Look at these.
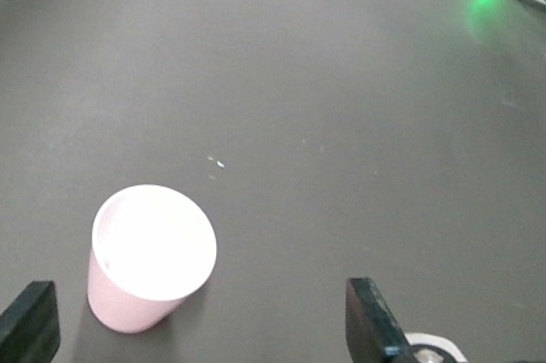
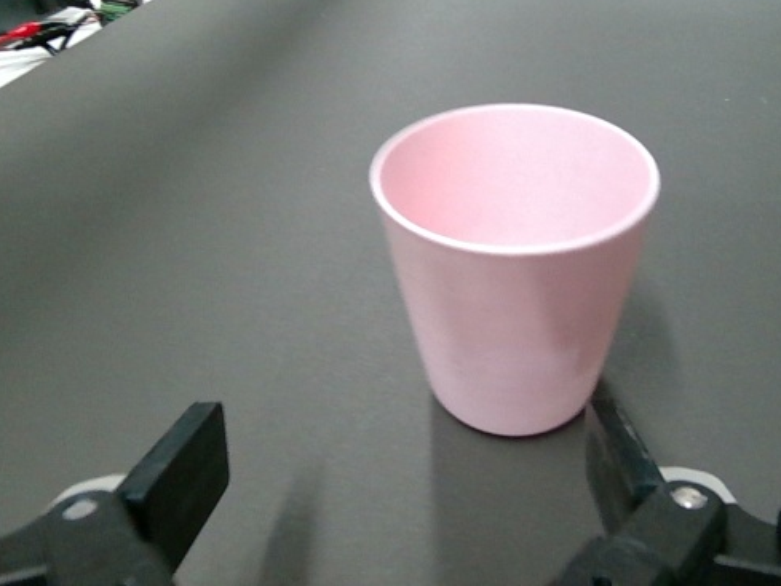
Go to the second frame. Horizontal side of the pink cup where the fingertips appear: left
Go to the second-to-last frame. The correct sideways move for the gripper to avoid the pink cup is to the right.
